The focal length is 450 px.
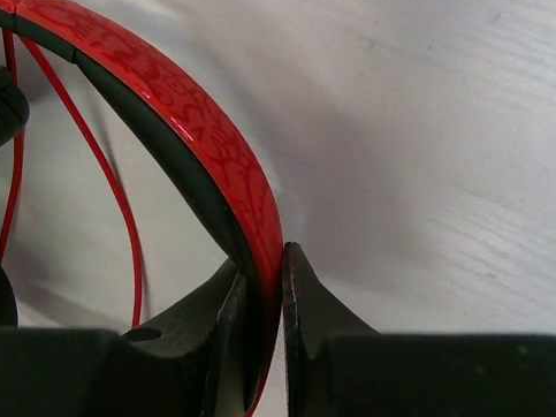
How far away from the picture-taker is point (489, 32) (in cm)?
12.1

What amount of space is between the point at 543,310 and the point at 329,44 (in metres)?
0.11

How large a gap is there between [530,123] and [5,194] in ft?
0.68

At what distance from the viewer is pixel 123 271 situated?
195mm

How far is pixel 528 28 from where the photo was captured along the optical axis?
0.12m

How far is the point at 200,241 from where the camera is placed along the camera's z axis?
0.18m

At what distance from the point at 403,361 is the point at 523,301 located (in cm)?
13.6

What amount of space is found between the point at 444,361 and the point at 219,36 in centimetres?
13.4

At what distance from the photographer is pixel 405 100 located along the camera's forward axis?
0.442ft

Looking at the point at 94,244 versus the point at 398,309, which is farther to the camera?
the point at 94,244

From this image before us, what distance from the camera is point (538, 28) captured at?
0.12m

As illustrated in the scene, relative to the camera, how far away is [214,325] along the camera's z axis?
83 millimetres

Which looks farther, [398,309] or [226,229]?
[398,309]

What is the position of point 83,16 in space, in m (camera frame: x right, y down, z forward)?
(-0.046, -0.045, 0.107)

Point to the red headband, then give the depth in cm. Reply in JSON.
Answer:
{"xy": [180, 110], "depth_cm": 10.4}

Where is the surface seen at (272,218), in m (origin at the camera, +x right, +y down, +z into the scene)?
(-0.001, 0.003, 0.120)

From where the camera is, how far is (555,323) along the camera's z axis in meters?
0.15

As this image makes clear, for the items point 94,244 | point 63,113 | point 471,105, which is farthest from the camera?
point 94,244
